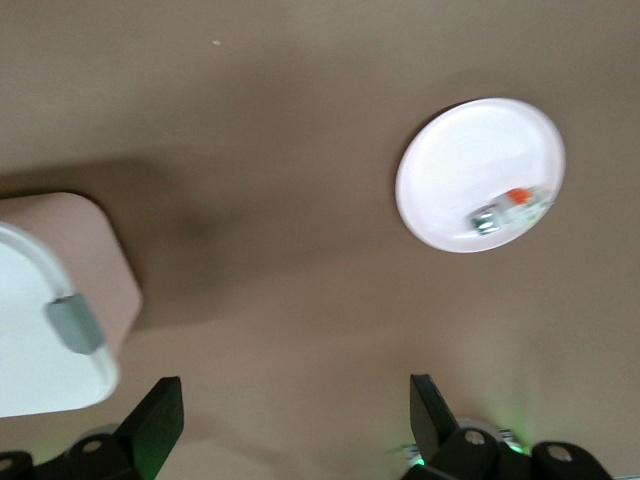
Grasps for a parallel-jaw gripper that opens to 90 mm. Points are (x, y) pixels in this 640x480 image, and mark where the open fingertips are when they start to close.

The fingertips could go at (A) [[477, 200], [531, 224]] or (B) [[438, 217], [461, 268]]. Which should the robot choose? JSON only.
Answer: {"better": "A", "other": "slips"}

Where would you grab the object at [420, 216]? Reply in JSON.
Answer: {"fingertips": [[467, 257], [479, 196]]}

